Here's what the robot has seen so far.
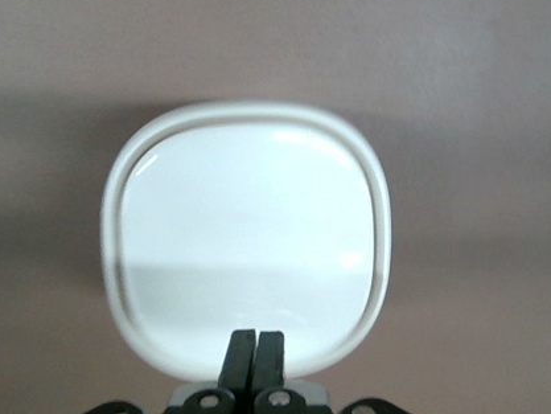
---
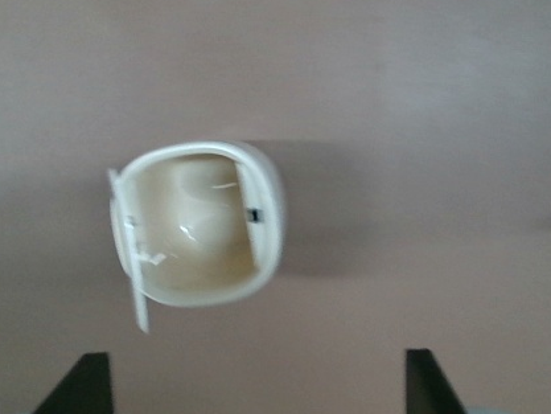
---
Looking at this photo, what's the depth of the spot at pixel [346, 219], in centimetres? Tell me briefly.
About 54 cm.

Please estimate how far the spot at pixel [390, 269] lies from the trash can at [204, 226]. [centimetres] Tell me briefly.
Looks like 21 cm.

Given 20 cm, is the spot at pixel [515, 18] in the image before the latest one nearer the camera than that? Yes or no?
No.

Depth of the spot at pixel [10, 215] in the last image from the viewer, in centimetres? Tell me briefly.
Estimated at 58 cm.

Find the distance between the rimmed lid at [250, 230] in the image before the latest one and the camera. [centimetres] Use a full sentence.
The camera is 23 cm from the rimmed lid at [250, 230] in the image before the latest one.

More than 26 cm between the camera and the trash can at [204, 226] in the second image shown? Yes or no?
Yes.

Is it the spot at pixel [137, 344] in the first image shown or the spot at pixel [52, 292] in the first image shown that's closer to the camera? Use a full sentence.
The spot at pixel [137, 344] in the first image shown sits closer.

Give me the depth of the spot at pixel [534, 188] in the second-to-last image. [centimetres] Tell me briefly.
The depth is 38 cm.

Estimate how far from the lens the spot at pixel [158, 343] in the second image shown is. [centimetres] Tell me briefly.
Somewhere near 59 cm.

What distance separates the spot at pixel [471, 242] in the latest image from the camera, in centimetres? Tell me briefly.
It's roughly 53 cm from the lens.

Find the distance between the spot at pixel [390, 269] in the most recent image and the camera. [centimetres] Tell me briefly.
Looks like 55 cm.

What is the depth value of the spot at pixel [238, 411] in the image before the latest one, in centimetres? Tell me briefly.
12 cm or so.

